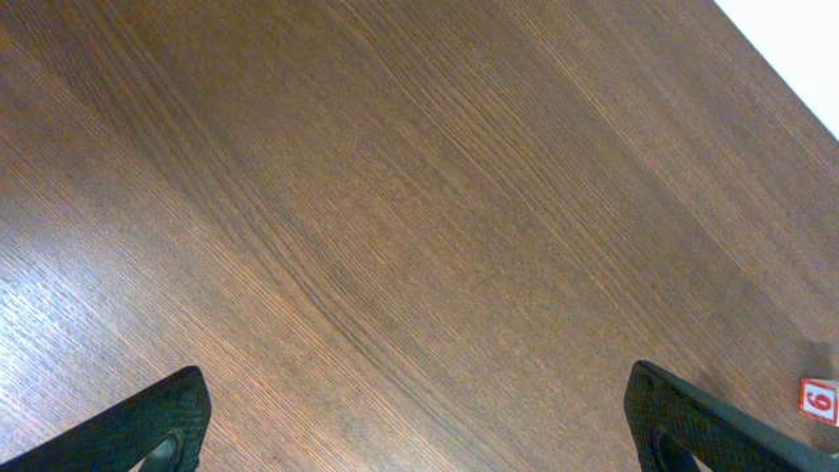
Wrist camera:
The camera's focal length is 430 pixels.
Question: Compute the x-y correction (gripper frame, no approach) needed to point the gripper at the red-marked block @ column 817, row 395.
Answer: 32.7 centimeters to the right; 19.8 centimeters down.

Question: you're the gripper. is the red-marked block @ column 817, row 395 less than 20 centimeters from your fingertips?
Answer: No.

